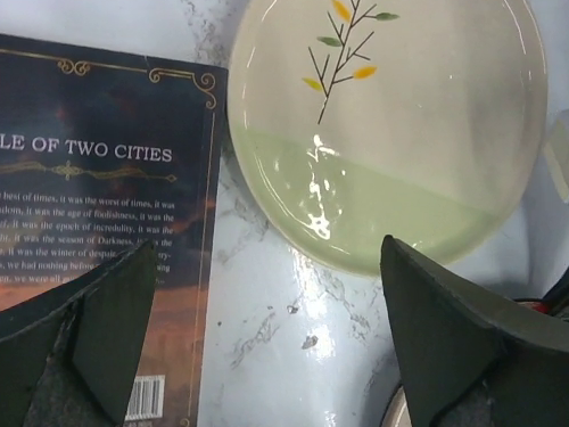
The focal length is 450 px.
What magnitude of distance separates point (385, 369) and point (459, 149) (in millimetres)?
151

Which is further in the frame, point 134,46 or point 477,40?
point 477,40

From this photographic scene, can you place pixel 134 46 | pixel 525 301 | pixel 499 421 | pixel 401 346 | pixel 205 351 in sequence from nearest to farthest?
pixel 499 421 < pixel 401 346 < pixel 134 46 < pixel 205 351 < pixel 525 301

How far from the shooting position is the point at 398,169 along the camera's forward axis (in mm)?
273

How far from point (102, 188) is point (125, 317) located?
4.31 inches

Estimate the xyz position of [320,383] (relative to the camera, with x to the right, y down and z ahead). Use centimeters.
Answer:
(2.2, 10.7, 28.6)

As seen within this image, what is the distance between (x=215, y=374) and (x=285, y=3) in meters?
0.214

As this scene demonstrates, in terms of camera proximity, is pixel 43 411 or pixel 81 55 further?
pixel 81 55

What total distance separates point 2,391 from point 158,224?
0.159 m

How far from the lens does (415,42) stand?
0.871 feet

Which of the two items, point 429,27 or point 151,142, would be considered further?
point 429,27

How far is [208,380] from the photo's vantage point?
262mm

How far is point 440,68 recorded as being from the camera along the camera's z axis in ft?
0.897

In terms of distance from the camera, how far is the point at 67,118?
0.198 metres

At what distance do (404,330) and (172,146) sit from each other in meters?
0.143

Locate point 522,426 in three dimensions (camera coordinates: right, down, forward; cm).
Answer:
(3.5, 3.2, 6.8)

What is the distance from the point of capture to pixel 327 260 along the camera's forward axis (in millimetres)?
263

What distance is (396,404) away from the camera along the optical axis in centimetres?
29.8

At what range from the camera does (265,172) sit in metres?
0.246

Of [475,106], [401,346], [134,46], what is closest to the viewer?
[401,346]

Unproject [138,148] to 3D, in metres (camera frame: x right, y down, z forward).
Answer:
(-0.070, -0.031, 0.211)

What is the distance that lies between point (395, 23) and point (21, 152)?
0.696ft

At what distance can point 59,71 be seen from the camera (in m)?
0.194
